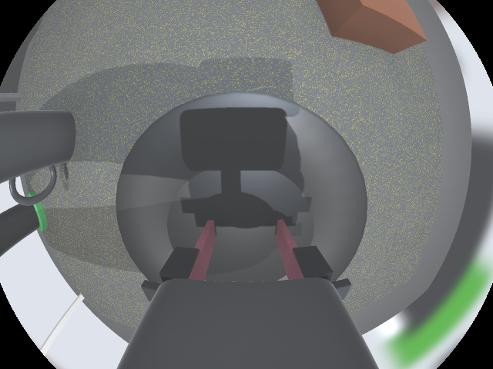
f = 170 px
Distance between end-effector fingertips and the plate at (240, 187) in inches? Format: JSON
Answer: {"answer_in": 1.5}
In gripper coordinates, how is the surface at (404, 256) offset from the fingertips in inches? Format: JSON Count right and down and forward as positive.
Answer: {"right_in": 10.9, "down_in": 3.6, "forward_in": 0.6}
Say how far the tool tip is from the surface at (88, 186). In inches, please. Format: JSON
Answer: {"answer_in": 7.7}
The surface at (404, 218), left or right of the fingertips, and how much in inches? Format: JSON Positive means right.
Answer: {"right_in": 8.8}
What's the approach distance from the fingertips to the surface at (404, 218) in inches? Format: JSON
Answer: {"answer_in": 0.4}
